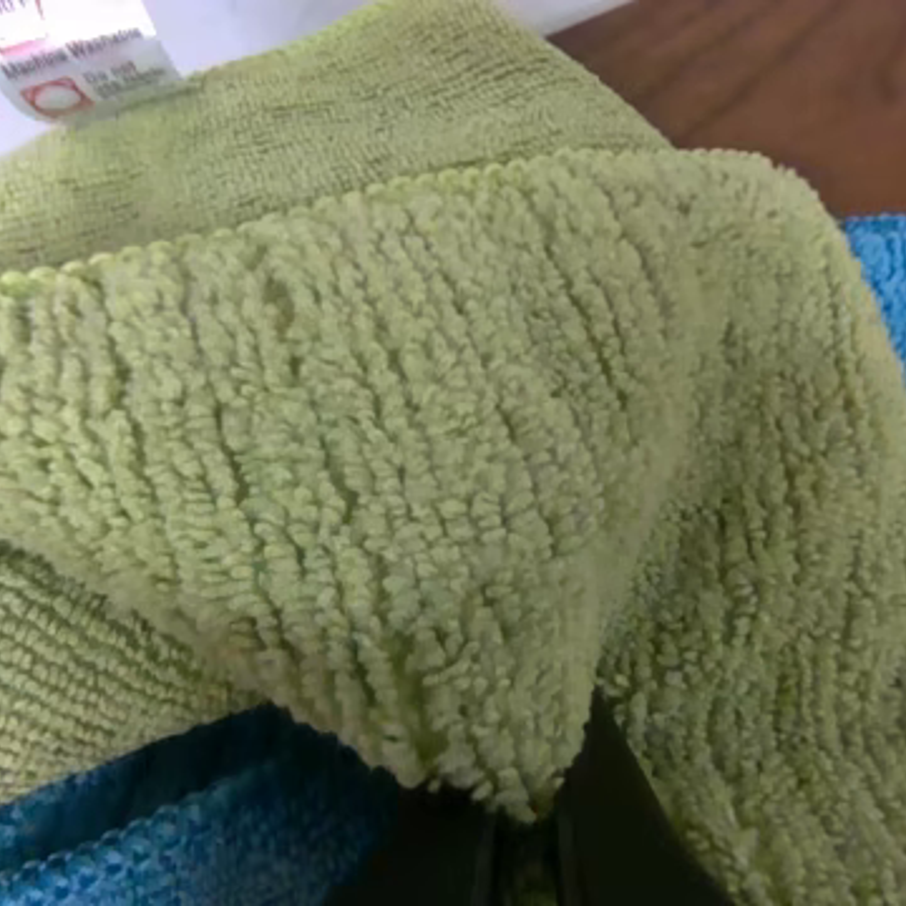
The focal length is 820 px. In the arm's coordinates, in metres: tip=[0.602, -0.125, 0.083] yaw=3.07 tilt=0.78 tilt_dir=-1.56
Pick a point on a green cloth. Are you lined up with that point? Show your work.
Green cloth: at (408, 454)
Spot straight below the gripper: (545, 749)
Error right in the image ≈ -0.007 m
Error up in the image ≈ 0.026 m
Image right, in the arm's axes = (cos(yaw), sin(yaw)) = (cos(3.07), sin(3.07)) = (-0.997, 0.072)
Image up, in the arm's axes = (-sin(yaw), cos(yaw)) = (-0.072, -0.997)
Move = error right × image right + error up × image up = -0.007 × (-0.997, 0.072) + 0.026 × (-0.072, -0.997) = (0.005, -0.026) m
Goal = tip + move = (0.602, -0.125) + (0.005, -0.026) = (0.607, -0.151) m
Distance to move = √(0.005² + (-0.026)²) = 0.026 m
Lined up (within 0.02 m)? 0.026 ≥ 0.02, so no
